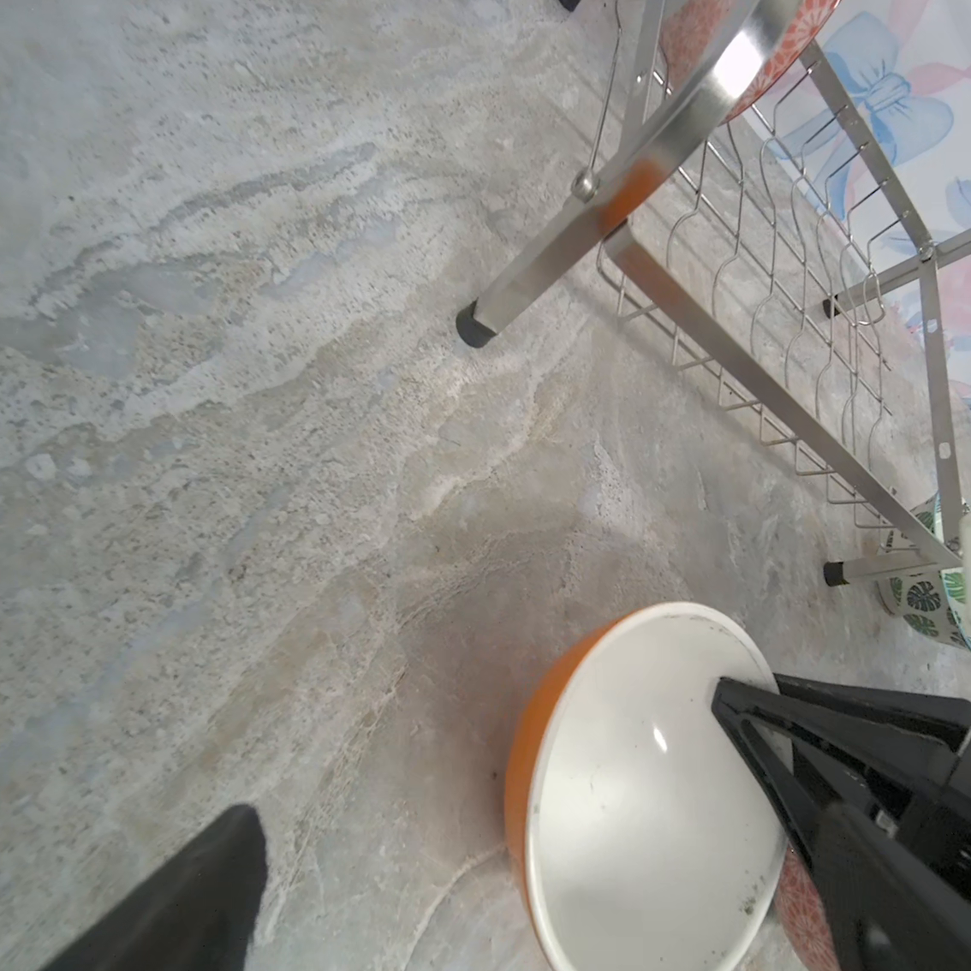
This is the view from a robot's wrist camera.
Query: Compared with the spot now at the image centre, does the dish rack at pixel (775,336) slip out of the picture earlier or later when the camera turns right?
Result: Later.
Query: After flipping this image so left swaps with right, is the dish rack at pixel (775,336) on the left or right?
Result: Left.
